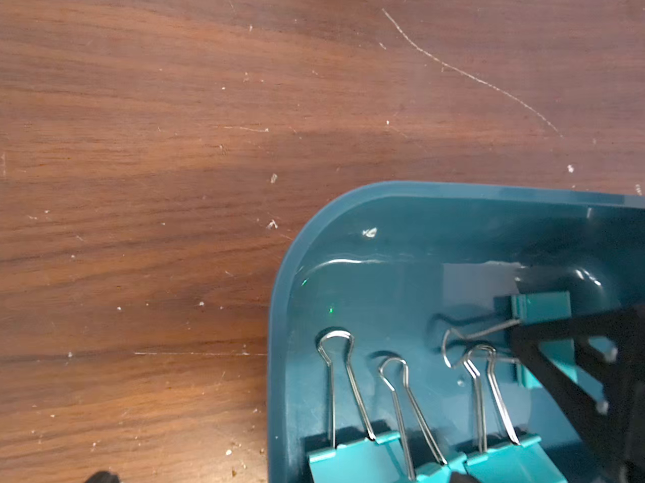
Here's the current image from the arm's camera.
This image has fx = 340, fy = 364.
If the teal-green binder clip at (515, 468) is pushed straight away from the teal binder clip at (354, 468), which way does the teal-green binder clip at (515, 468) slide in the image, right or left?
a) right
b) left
a

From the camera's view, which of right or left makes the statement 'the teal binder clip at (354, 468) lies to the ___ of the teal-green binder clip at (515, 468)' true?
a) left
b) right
a

